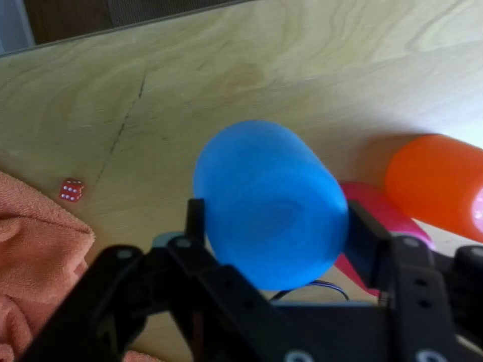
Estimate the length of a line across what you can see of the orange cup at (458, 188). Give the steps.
Actual span ≈ 6.4 cm
Endpoints: (444, 229), (474, 146)
Span in the image = √((474 − 444)² + (229 − 146)²) = 88 px
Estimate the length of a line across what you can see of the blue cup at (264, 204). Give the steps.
Actual span ≈ 8.8 cm
Endpoints: (211, 139), (321, 274)
Span in the image = √((321 − 211)² + (274 − 139)²) = 174 px
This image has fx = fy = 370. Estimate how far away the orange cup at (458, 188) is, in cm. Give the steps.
Distance = focal length × actual span / span in the image = 370 × 6.4 / 88 = 26.9 cm
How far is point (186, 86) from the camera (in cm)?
30.1
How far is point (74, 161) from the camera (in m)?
0.314
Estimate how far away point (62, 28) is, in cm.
101.6
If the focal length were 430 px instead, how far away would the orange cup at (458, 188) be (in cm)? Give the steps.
Distance = focal length × actual span / span in the image = 430 × 6.4 / 88 = 31.3 cm
